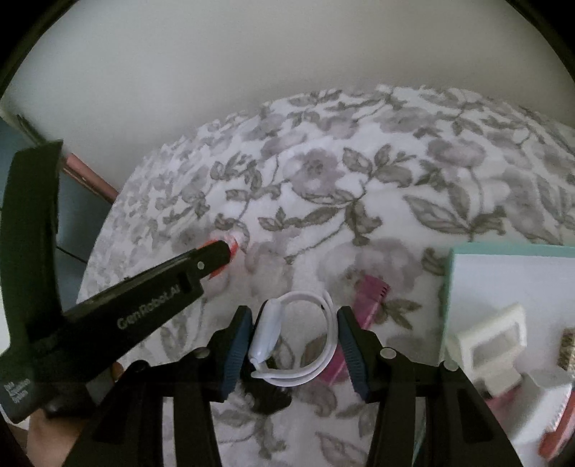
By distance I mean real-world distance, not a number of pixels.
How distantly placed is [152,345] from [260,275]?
178mm

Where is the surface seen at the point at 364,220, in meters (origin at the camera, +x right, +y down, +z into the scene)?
(0.061, -0.027, 0.176)

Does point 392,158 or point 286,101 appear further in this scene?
point 286,101

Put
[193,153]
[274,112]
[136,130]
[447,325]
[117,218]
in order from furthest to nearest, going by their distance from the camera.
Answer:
[136,130] → [117,218] → [193,153] → [274,112] → [447,325]

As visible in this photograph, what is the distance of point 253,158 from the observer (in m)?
0.279

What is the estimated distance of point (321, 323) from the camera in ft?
0.518

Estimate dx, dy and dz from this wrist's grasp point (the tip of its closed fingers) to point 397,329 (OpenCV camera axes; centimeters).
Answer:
(7.2, 1.6, 0.4)

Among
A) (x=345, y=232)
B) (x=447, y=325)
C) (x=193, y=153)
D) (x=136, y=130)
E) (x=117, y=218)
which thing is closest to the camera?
(x=447, y=325)

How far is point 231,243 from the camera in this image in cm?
22.9

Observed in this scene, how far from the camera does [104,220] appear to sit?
1.125 m

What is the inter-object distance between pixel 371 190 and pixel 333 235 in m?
0.055

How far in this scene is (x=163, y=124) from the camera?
0.490 meters

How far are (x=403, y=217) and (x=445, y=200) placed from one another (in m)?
0.042

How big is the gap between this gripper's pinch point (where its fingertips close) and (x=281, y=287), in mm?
56

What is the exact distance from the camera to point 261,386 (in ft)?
0.420

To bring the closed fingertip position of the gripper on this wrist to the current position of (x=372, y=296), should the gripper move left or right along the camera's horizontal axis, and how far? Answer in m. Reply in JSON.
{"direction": "right", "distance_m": 0.054}

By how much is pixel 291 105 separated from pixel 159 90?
0.387 metres

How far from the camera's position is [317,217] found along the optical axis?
19.6cm

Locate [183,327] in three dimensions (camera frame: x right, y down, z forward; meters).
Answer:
(-0.118, 0.081, 0.212)

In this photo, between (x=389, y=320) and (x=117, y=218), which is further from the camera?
(x=117, y=218)

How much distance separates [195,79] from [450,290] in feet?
1.841

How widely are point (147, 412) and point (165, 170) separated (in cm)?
50.6

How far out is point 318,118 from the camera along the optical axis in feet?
0.859

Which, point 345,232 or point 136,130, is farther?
point 136,130

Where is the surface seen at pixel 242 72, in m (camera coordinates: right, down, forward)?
(-0.095, -0.352, 0.318)

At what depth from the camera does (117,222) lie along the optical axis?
1.518 ft

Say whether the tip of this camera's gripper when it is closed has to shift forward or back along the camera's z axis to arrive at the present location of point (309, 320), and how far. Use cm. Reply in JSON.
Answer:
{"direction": "forward", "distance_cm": 3.3}
